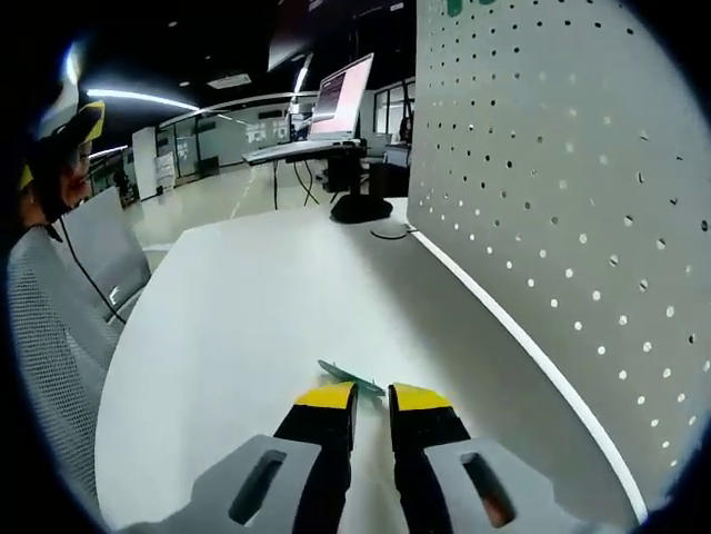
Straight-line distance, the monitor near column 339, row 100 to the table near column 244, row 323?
about 62.8 centimetres

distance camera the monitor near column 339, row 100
about 52.3 centimetres

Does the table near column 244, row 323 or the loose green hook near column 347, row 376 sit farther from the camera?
the table

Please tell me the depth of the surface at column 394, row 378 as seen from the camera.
about 14.1 centimetres

